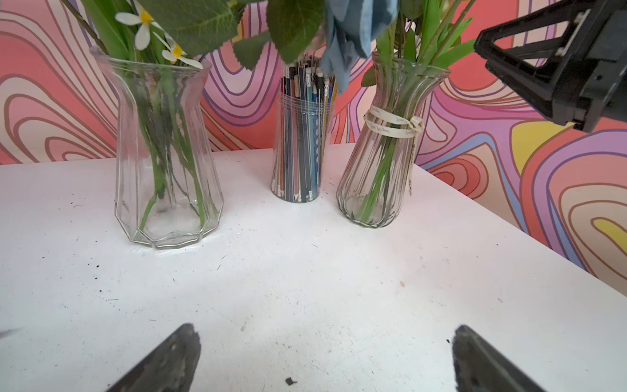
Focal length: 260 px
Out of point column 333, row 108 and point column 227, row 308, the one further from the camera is point column 333, row 108.
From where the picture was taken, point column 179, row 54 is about 20.2 centimetres away.
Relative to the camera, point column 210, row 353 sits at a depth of 21.5 centimetres.
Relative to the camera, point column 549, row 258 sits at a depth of 39.9 centimetres.
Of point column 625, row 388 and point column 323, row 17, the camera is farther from point column 625, row 388.
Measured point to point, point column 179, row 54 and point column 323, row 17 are 15.4 centimetres apart.
